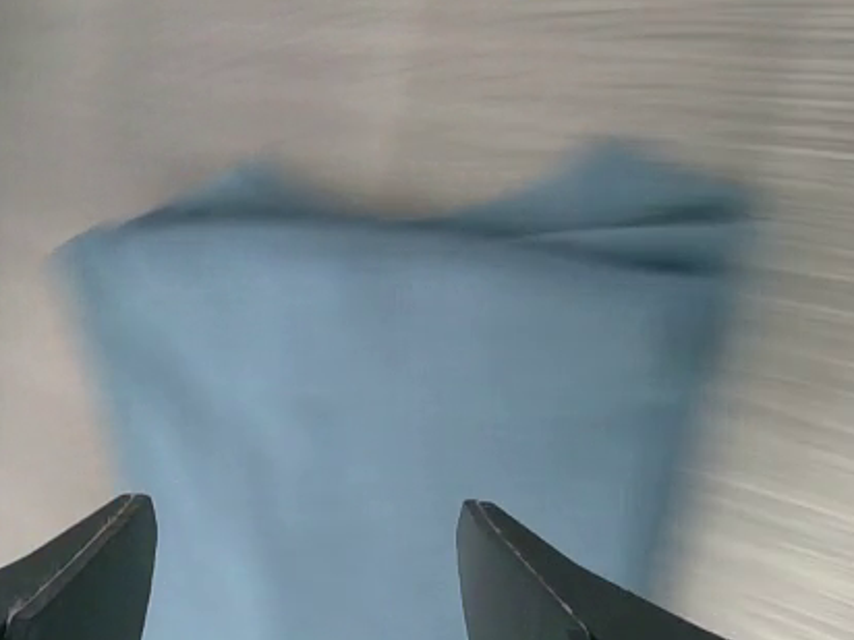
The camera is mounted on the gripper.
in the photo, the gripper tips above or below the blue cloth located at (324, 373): below
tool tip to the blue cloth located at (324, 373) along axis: 0.13 m
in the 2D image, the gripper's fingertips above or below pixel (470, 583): above
